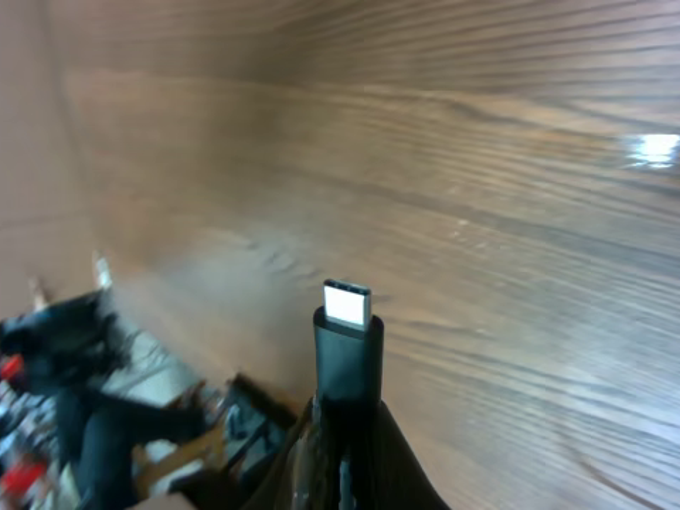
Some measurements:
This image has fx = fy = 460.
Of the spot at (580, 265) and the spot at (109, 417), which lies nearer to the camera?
the spot at (580, 265)
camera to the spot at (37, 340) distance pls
11.0 ft
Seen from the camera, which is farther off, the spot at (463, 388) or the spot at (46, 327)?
the spot at (46, 327)
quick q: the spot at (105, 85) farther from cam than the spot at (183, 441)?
no
